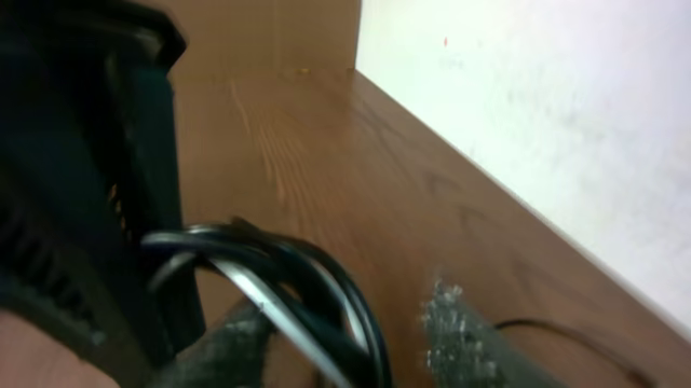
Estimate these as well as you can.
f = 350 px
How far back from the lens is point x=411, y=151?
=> Looks like 25.1 in.
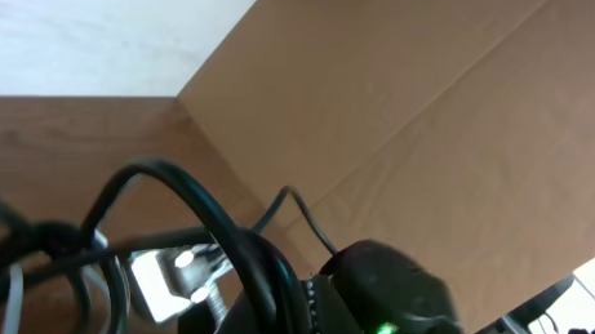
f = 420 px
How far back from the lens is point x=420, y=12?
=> Looks like 30.9 in.
